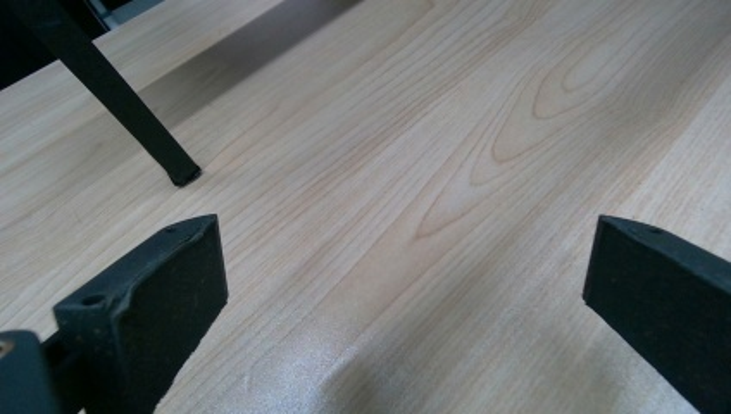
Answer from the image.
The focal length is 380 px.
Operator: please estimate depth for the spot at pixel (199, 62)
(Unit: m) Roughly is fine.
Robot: about 0.47 m
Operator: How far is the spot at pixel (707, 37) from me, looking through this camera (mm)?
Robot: about 262 mm
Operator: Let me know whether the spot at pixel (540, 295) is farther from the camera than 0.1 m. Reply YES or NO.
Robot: YES
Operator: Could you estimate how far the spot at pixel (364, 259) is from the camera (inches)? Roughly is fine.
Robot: about 9 in
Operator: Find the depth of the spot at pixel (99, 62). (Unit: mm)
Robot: about 237 mm
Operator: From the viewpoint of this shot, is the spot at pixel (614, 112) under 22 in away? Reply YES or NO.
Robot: YES
